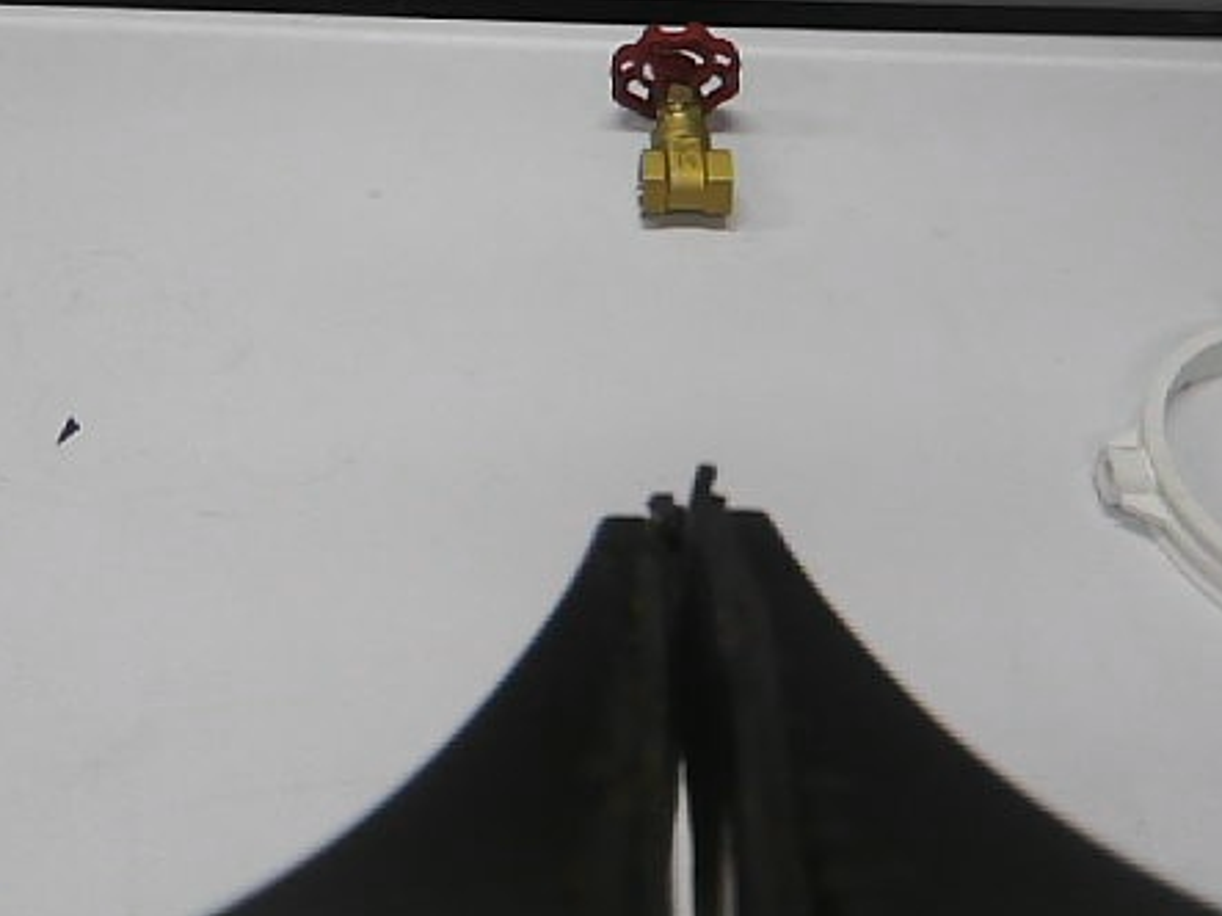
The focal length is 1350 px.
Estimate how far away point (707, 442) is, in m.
0.433
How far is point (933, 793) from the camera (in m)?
0.076
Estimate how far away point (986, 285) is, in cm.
49.6
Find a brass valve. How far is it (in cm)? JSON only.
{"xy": [677, 75], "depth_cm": 52.7}
